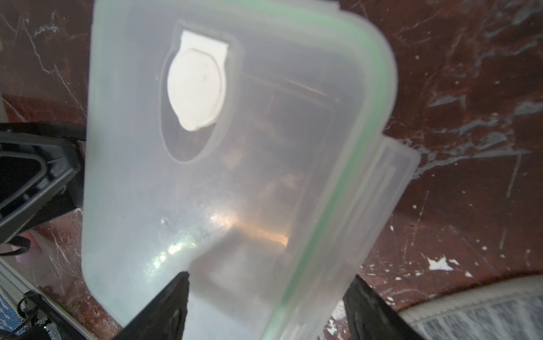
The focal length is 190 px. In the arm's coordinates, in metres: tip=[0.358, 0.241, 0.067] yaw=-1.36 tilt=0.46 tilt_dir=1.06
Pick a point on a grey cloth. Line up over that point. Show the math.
Grey cloth: pixel (478, 306)
Where the gripper would land: (293, 226)
Error right in the image ≈ 0.112 m
Error up in the image ≈ -0.025 m
Image right, in the arm's axes = (cos(yaw), sin(yaw)) = (cos(-1.36), sin(-1.36)) = (0.209, -0.978)
Image up, in the arm's axes = (-sin(yaw), cos(yaw)) = (0.978, 0.209)
Move = error right * image right + error up * image up = 0.112 * (0.209, -0.978) + (-0.025) * (0.978, 0.209) = (-0.001, -0.115) m
Goal = tip + move = (0.358, 0.241) + (-0.001, -0.115) = (0.357, 0.126) m
Distance to move = sqrt((-0.001)^2 + (-0.115)^2) = 0.115 m
Lined up already (within 0.02 m)? 0.115 >= 0.02, so no
